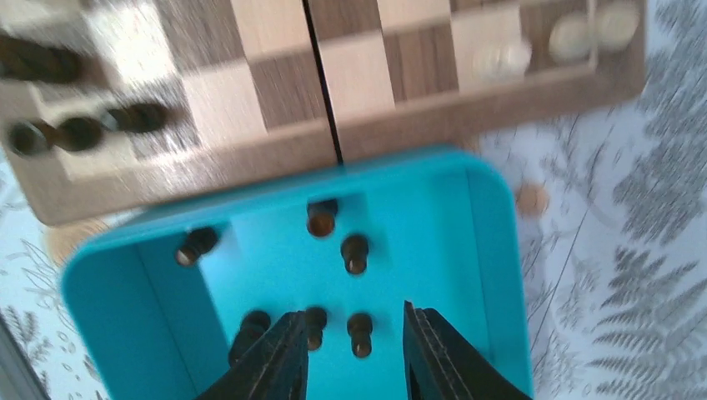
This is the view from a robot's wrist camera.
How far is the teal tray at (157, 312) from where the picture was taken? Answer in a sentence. From the lens, the teal tray at (157, 312) is about 200 mm away.
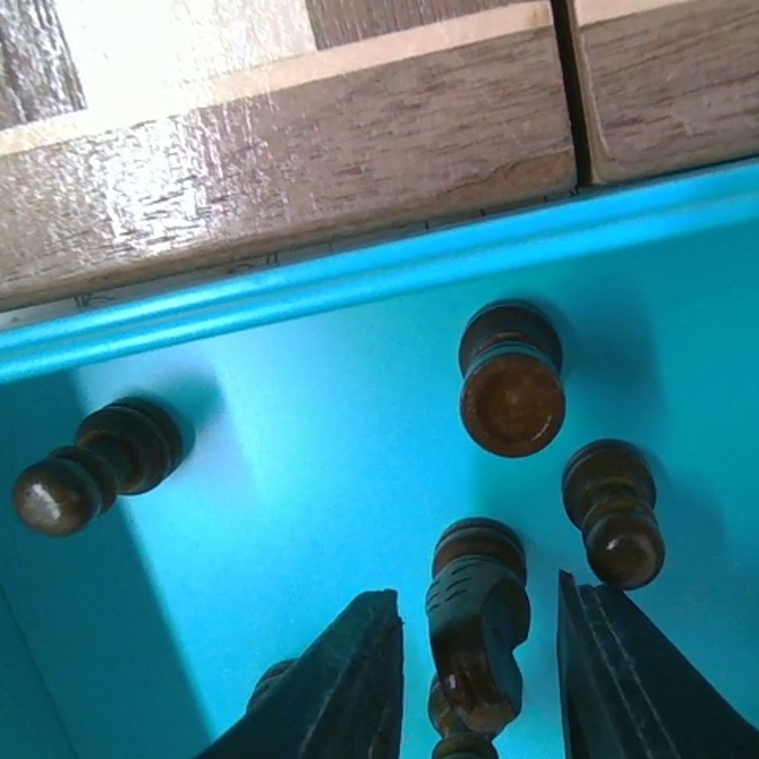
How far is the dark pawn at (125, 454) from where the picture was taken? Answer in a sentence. From the lens, the dark pawn at (125, 454) is about 108 mm away.
